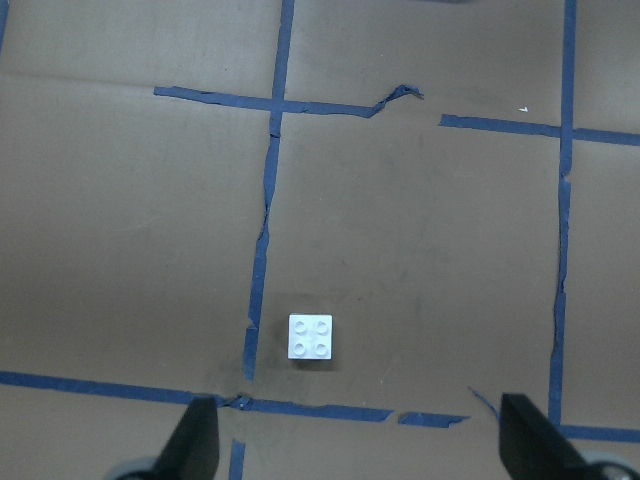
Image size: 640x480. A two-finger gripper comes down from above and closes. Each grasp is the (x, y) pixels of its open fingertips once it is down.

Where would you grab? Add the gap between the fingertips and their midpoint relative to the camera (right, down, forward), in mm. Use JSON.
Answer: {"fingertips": [[275, 333], [344, 334]], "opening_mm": 53, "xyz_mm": [-12, 75, 355]}

